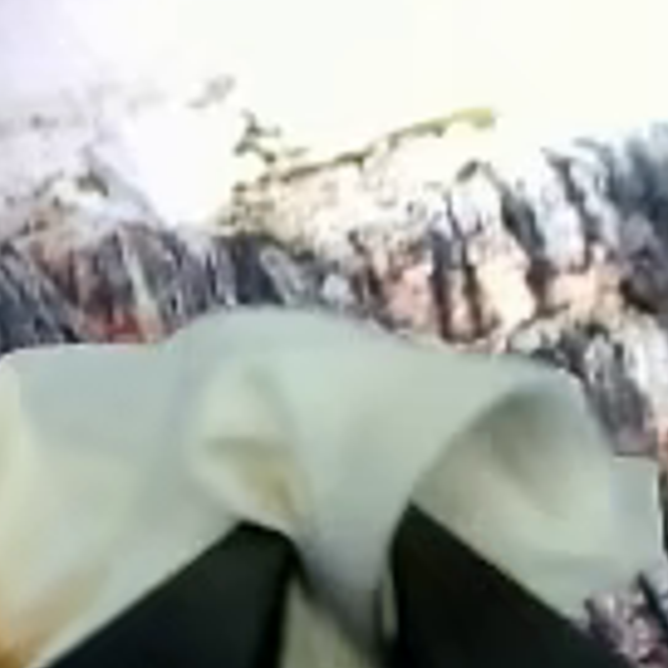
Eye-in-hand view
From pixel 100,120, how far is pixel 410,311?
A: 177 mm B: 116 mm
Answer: B
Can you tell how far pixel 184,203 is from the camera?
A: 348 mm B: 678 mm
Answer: A
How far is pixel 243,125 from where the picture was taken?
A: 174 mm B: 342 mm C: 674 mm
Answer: B
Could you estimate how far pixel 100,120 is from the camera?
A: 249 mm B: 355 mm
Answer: B
